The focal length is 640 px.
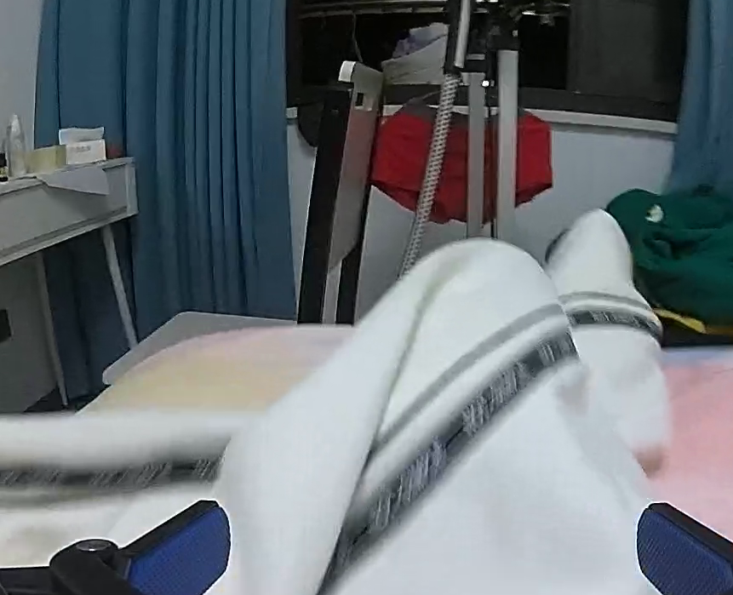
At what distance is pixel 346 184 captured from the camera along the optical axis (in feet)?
3.437

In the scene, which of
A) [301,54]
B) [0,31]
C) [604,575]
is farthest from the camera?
[301,54]

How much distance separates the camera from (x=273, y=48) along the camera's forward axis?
1648 mm

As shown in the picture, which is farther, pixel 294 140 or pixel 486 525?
pixel 294 140

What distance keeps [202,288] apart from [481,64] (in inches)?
41.62

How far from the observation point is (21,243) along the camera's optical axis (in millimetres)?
1264

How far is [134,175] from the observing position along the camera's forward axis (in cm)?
171.4

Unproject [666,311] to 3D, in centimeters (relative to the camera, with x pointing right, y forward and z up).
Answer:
(60.9, 119.9, -2.0)

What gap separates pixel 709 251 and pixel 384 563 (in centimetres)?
124.7

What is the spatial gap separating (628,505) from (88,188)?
1504mm

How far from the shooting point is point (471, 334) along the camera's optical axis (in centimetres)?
30.7

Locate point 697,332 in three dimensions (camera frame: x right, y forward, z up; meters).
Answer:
(0.646, 1.126, -0.059)

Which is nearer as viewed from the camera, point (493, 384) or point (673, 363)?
point (493, 384)

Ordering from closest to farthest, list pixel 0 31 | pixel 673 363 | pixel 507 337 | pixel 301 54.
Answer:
pixel 507 337
pixel 673 363
pixel 0 31
pixel 301 54

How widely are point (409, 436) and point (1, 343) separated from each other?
70.90 inches

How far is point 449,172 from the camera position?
4.291ft

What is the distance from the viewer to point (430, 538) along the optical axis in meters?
0.244

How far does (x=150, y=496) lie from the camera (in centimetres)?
27.3

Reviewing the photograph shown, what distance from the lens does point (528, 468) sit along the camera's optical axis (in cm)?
25.3

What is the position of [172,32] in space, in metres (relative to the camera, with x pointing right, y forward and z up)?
(-0.567, 1.658, 0.763)

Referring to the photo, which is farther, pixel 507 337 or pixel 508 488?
pixel 507 337

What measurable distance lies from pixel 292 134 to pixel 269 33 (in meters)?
0.304

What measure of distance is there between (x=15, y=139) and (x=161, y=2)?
558 mm
